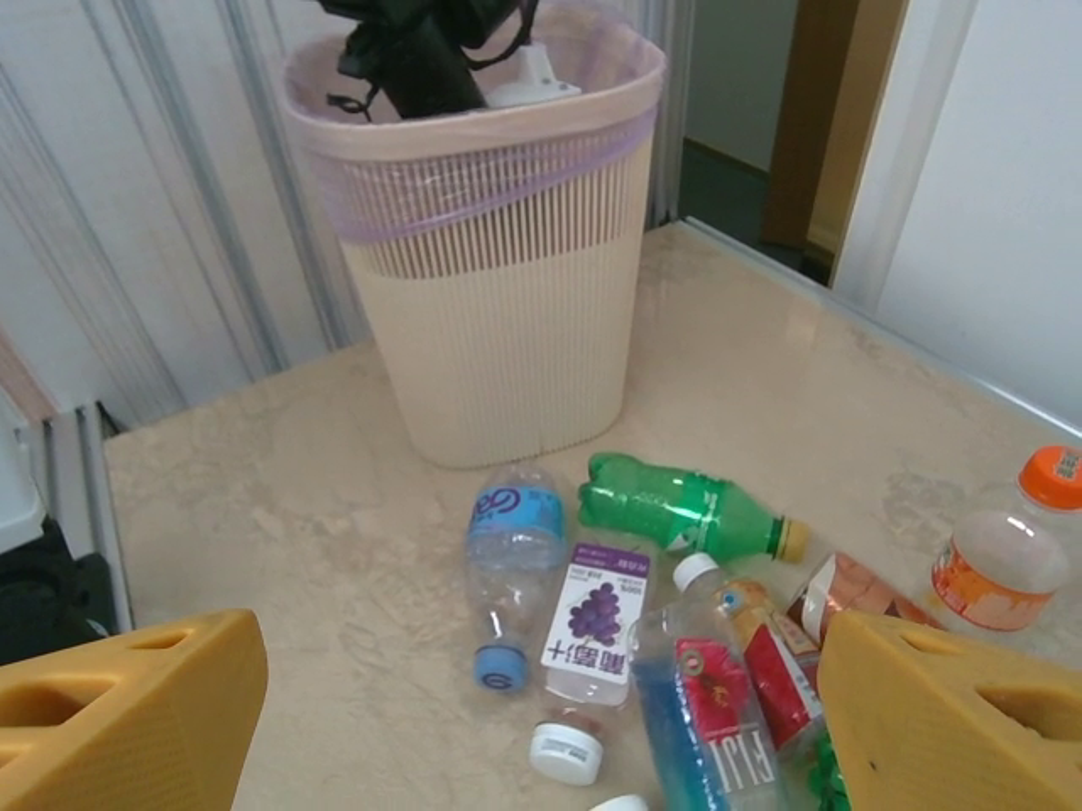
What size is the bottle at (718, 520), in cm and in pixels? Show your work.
True span: about 16.0 cm
Edge pixels: (581, 486), (806, 543)
Span in pixels = sqrt((806 - 581)^2 + (543 - 486)^2) = 232 px
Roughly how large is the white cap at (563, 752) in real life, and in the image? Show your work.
True span: about 4.0 cm
Edge pixels: (531, 742), (599, 765)
Span in pixels = sqrt((599 - 531)^2 + (765 - 742)^2) = 72 px
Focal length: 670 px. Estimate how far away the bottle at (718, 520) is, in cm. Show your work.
Distance from the camera = focal length * true span / span in pixels = 670 * 16.0 / 232 = 46.2 cm
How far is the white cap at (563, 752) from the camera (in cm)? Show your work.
Distance from the camera = focal length * true span / span in pixels = 670 * 4.0 / 72 = 37.2 cm
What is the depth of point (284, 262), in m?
0.709
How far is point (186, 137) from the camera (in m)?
0.598
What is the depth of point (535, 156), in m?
0.392
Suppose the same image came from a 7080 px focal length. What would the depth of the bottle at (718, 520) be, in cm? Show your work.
Distance from the camera = focal length * true span / span in pixels = 7080 * 16.0 / 232 = 488.3 cm
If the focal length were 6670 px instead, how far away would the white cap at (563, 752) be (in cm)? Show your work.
Distance from the camera = focal length * true span / span in pixels = 6670 * 4.0 / 72 = 370.6 cm
